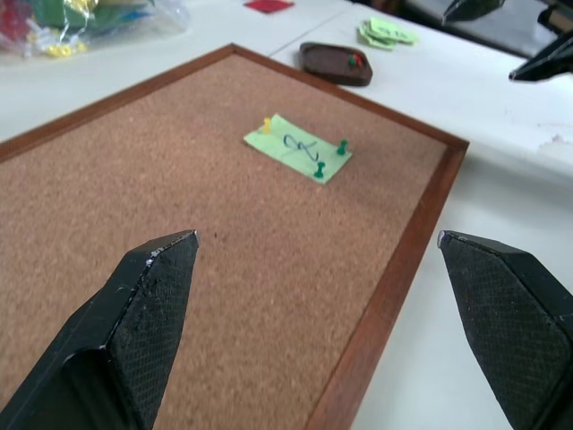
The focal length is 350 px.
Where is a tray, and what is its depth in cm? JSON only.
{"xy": [336, 63], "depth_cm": 43.7}
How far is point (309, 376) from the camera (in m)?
0.175
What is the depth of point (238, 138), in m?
0.300
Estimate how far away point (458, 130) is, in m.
0.379
